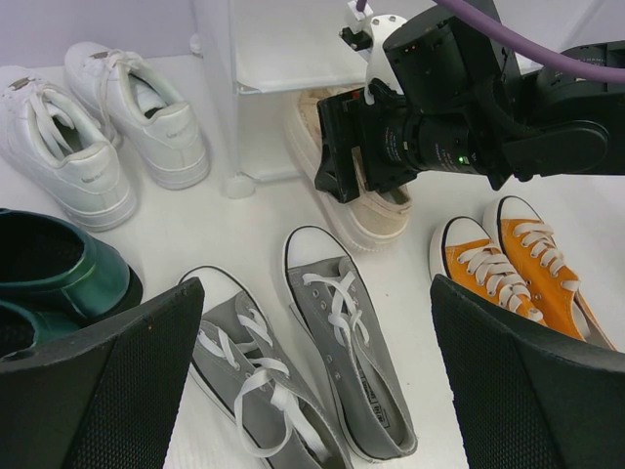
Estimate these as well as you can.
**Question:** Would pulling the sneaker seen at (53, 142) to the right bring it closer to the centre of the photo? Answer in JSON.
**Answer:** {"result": "yes"}

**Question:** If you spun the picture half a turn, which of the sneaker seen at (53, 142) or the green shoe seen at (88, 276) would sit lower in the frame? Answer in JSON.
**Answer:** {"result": "the sneaker"}

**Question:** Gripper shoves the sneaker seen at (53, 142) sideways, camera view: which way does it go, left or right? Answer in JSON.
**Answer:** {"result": "left"}

